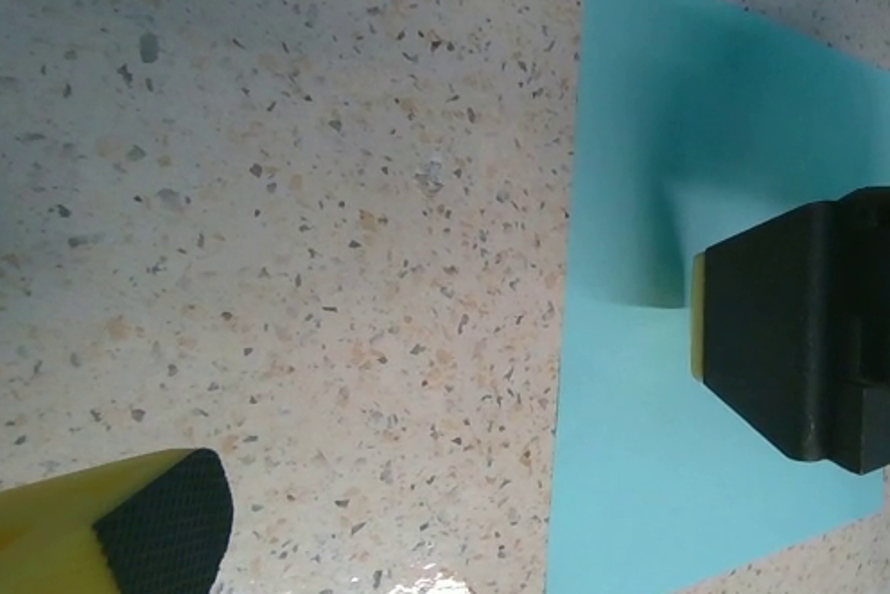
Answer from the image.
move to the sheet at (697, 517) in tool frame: 4.6 centimeters right, then 12.0 centimeters down, then 9.9 centimeters forward
